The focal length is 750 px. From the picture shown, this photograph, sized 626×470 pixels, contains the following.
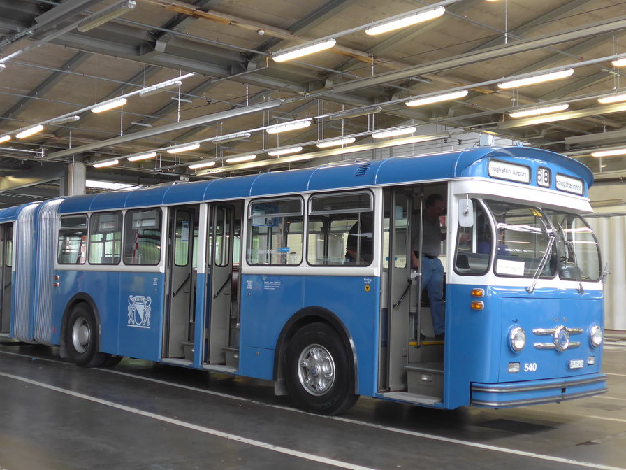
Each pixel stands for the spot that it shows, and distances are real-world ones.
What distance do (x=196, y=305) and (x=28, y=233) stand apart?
5.75 meters

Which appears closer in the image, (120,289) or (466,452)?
(466,452)

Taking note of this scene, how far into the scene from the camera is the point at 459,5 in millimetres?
15312

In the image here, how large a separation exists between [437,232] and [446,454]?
2.53 m

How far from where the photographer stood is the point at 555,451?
7.36 m

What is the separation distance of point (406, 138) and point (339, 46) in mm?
5825

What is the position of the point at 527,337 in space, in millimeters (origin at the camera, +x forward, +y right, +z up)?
(7814, 2187, -1045)

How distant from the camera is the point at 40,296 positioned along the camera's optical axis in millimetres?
14092

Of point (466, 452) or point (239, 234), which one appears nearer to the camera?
point (466, 452)

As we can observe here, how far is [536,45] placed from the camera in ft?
44.8

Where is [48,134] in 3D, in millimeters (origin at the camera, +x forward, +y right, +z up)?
(24230, -8668, 3284)

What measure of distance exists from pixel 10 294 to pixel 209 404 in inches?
306

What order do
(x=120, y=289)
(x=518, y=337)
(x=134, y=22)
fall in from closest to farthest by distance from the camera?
1. (x=518, y=337)
2. (x=120, y=289)
3. (x=134, y=22)

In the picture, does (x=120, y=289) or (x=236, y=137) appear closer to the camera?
(x=120, y=289)

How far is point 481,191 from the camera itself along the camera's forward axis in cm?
774

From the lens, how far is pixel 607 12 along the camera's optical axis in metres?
16.4

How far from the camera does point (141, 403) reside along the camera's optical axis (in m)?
9.48

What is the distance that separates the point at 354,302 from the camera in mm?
8527

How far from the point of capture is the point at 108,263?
12.5 metres

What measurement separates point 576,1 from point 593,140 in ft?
26.8

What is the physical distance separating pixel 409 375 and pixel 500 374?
1.14 m

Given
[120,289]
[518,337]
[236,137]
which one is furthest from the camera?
[236,137]

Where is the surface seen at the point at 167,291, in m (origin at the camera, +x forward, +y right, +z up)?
(11.29, -2.20, -0.85)
